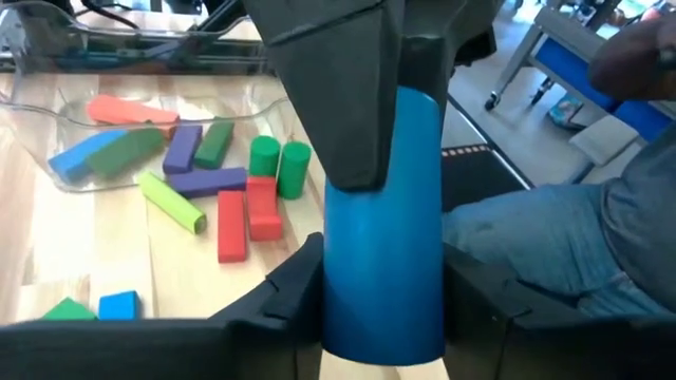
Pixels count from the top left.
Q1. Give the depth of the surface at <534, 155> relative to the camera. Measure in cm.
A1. Approx. 206.7 cm.

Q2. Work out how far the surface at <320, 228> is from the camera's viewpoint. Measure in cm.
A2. Approx. 36.6 cm.

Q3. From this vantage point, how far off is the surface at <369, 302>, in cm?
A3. Approx. 7.5 cm.

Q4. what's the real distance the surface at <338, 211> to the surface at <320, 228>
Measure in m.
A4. Approx. 0.288 m.

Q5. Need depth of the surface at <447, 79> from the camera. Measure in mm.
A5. Approx. 107 mm.

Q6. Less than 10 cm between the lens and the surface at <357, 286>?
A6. Yes.

